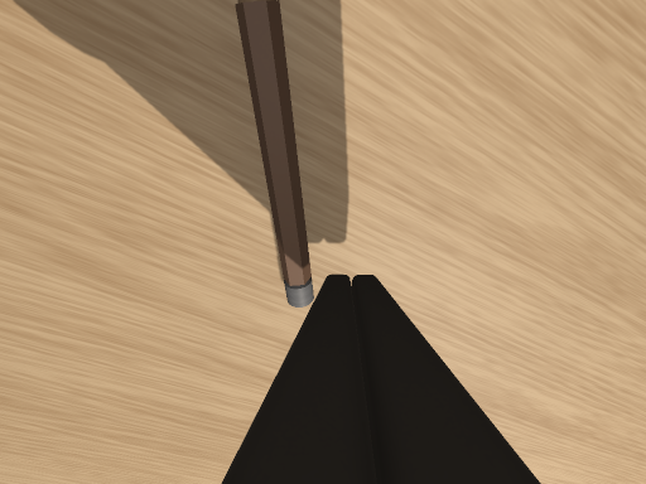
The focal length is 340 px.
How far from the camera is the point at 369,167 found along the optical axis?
0.093 meters

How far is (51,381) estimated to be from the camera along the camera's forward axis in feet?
0.460

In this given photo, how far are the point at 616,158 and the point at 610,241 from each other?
30 millimetres

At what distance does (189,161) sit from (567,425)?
21.7 cm

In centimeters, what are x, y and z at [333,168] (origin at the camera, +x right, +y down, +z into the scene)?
(0.3, -2.0, 9.3)

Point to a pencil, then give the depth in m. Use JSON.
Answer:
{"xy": [276, 139], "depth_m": 0.079}

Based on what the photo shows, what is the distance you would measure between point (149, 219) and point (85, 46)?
0.146 feet

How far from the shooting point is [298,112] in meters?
0.084

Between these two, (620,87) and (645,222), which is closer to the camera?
(620,87)

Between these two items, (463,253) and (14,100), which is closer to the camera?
(14,100)

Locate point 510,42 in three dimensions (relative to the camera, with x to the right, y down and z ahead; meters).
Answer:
(0.043, -0.046, 0.077)

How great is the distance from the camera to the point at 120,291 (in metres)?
0.115

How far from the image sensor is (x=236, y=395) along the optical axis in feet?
0.492

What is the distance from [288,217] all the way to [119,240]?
0.055 meters

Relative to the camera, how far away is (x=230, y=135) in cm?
8.7

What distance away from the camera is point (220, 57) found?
0.077 metres

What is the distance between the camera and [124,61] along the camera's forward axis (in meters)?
0.077
